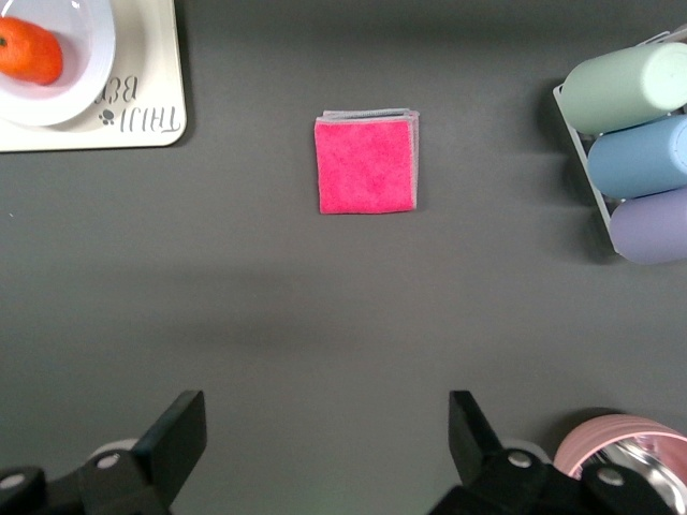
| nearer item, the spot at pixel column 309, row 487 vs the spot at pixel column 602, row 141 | spot at pixel column 602, row 141 |
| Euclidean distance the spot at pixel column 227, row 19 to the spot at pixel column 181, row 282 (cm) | 33.9 |
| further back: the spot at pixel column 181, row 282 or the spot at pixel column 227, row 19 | spot at pixel column 181, row 282 |
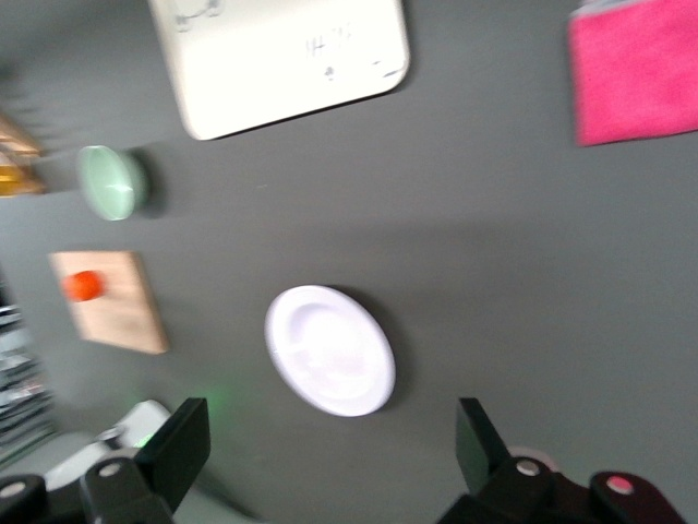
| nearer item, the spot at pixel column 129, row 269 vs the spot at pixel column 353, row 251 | spot at pixel column 353, row 251 |
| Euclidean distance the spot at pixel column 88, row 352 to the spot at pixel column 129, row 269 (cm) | 46.4 |
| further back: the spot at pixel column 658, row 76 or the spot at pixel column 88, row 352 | spot at pixel column 88, row 352 |
